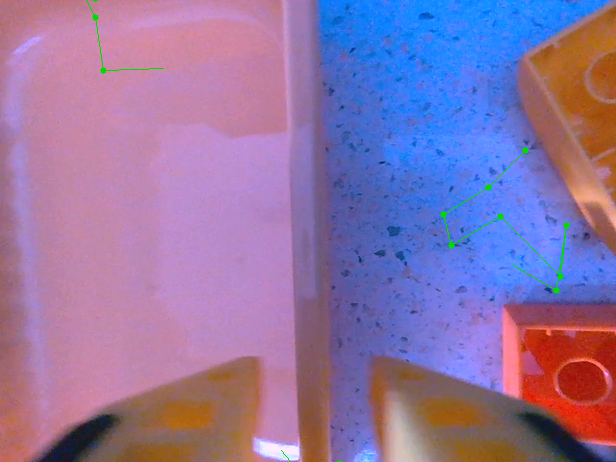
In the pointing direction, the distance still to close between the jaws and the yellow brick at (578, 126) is 3 cm.
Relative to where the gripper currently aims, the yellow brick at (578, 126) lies 7 cm right and 6 cm up.
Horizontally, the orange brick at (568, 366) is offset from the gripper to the right.
